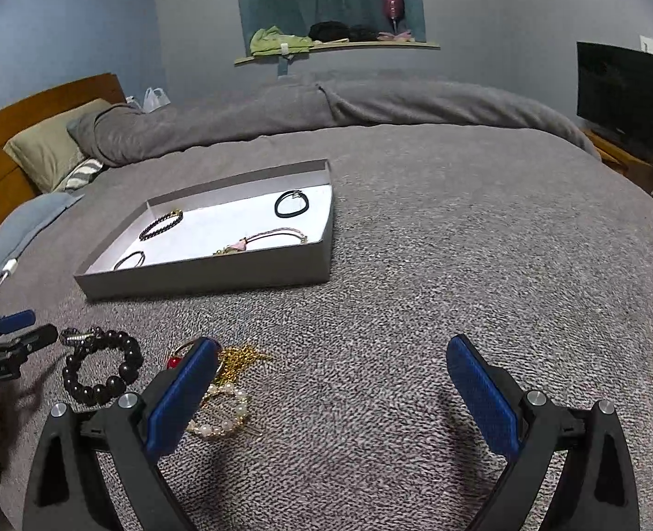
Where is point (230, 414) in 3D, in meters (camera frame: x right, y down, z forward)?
(-0.051, 0.079, 0.132)

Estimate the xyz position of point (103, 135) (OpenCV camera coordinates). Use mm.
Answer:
(-907, -521, 800)

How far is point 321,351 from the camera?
16.5 cm

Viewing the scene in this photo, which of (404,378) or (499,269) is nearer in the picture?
(404,378)

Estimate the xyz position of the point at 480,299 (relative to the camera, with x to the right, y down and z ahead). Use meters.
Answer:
(0.104, 0.023, 0.173)

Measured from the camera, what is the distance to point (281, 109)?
2.245 feet

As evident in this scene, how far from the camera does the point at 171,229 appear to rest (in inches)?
13.75

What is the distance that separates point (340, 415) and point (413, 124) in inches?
27.50

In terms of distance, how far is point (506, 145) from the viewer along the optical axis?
454 mm

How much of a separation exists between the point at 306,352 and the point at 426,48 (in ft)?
7.918

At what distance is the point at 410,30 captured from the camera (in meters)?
1.666

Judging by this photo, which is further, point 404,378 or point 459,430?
point 404,378

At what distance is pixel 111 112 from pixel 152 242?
1120 mm

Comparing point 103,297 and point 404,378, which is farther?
point 103,297

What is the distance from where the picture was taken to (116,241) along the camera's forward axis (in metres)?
0.310

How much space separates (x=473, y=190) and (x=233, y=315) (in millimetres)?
300

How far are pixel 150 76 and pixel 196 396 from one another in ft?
8.236

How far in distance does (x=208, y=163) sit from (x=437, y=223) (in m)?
0.523

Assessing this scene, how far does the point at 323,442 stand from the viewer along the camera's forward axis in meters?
0.114

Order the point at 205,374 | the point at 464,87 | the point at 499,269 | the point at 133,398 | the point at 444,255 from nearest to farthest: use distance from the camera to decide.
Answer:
the point at 133,398, the point at 205,374, the point at 499,269, the point at 444,255, the point at 464,87

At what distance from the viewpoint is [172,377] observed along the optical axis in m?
0.078

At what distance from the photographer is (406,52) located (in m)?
1.695

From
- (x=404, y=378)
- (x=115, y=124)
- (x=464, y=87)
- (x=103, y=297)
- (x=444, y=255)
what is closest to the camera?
(x=404, y=378)
